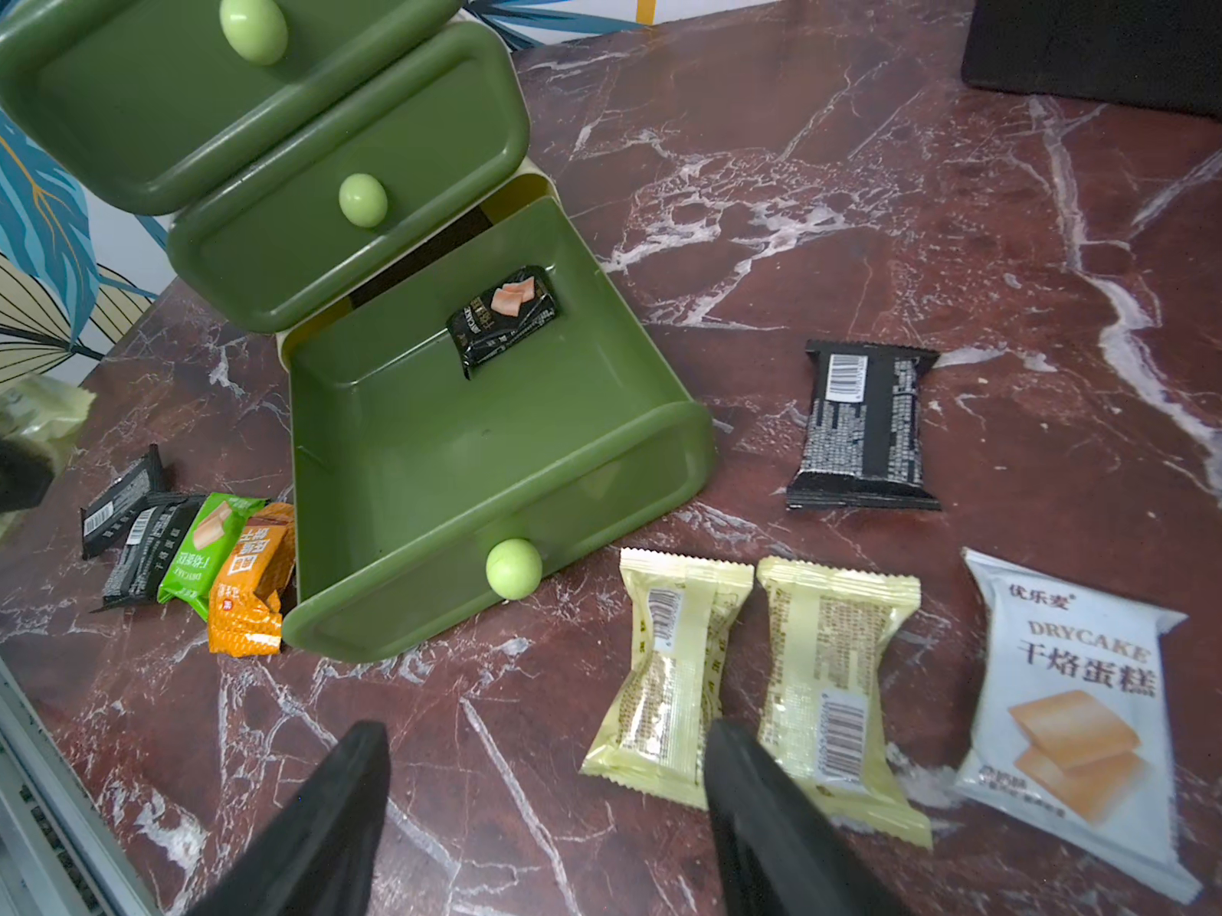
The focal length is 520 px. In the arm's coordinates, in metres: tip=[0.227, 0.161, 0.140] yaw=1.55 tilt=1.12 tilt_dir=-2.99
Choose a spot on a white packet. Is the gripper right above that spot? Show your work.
White packet: pixel (1069, 760)
Going straight down, the gripper lands at: (654, 800)
Gap right in the picture: about 0.124 m
Gap up in the picture: about 0.008 m
Picture right, in the arm's axes = (cos(yaw), sin(yaw)) = (cos(1.55), sin(1.55)) = (0.021, 1.000)
Picture up, in the arm's axes = (-sin(yaw), cos(yaw)) = (-1.000, 0.021)
Move = gap right * picture right + gap up * picture up = 0.124 * (0.021, 1.000) + 0.008 * (-1.000, 0.021) = (-0.005, 0.124) m
New position = tip + move = (0.227, 0.161) + (-0.005, 0.124) = (0.222, 0.285) m
Length of the move = sqrt((-0.005)^2 + 0.124^2) = 0.124 m
Lined up (within 0.02 m)? 0.124 >= 0.02, so no
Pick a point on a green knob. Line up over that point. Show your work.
Green knob: pixel (364, 196)
Going straight down, the gripper lands at: (654, 800)
Gap right in the picture: about -0.101 m
Gap up in the picture: about 0.238 m
Picture right, in the arm's axes = (cos(yaw), sin(yaw)) = (cos(1.55), sin(1.55)) = (0.021, 1.000)
Picture up, in the arm's axes = (-sin(yaw), cos(yaw)) = (-1.000, 0.021)
Move = gap right * picture right + gap up * picture up = -0.101 * (0.021, 1.000) + 0.238 * (-1.000, 0.021) = (-0.240, -0.096) m
New position = tip + move = (0.227, 0.161) + (-0.240, -0.096) = (-0.013, 0.065) m
Length of the move = sqrt((-0.240)^2 + (-0.096)^2) = 0.258 m
Lined up before moving (within 0.02 m)? 0.258 >= 0.02, so no
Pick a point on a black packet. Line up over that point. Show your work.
Black packet: pixel (481, 330)
Going straight down, the gripper lands at: (654, 800)
Gap right in the picture: about -0.078 m
Gap up in the picture: about 0.235 m
Picture right, in the arm's axes = (cos(yaw), sin(yaw)) = (cos(1.55), sin(1.55)) = (0.021, 1.000)
Picture up, in the arm's axes = (-sin(yaw), cos(yaw)) = (-1.000, 0.021)
Move = gap right * picture right + gap up * picture up = -0.078 * (0.021, 1.000) + 0.235 * (-1.000, 0.021) = (-0.237, -0.073) m
New position = tip + move = (0.227, 0.161) + (-0.237, -0.073) = (-0.010, 0.088) m
Length of the move = sqrt((-0.237)^2 + (-0.073)^2) = 0.248 m
Lined up before moving (within 0.02 m)? 0.248 >= 0.02, so no
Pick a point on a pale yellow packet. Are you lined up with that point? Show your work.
Pale yellow packet: pixel (839, 614)
Going straight down, the gripper lands at: (654, 800)
Gap right in the picture: about 0.075 m
Gap up in the picture: about 0.052 m
Picture right, in the arm's axes = (cos(yaw), sin(yaw)) = (cos(1.55), sin(1.55)) = (0.021, 1.000)
Picture up, in the arm's axes = (-sin(yaw), cos(yaw)) = (-1.000, 0.021)
Move = gap right * picture right + gap up * picture up = 0.075 * (0.021, 1.000) + 0.052 * (-1.000, 0.021) = (-0.050, 0.076) m
New position = tip + move = (0.227, 0.161) + (-0.050, 0.076) = (0.177, 0.237) m
Length of the move = sqrt((-0.050)^2 + 0.076^2) = 0.091 m
Lined up (within 0.02 m)? 0.091 >= 0.02, so no
